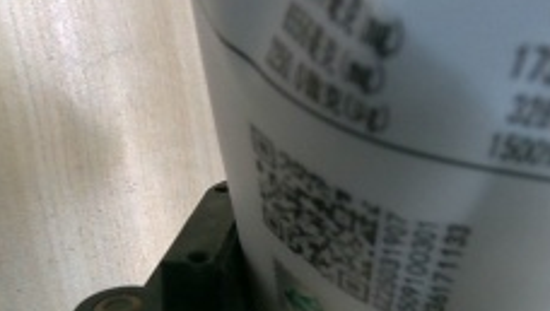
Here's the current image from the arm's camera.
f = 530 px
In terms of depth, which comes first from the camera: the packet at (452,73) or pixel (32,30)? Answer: The packet at (452,73).
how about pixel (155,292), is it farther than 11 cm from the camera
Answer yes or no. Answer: No.
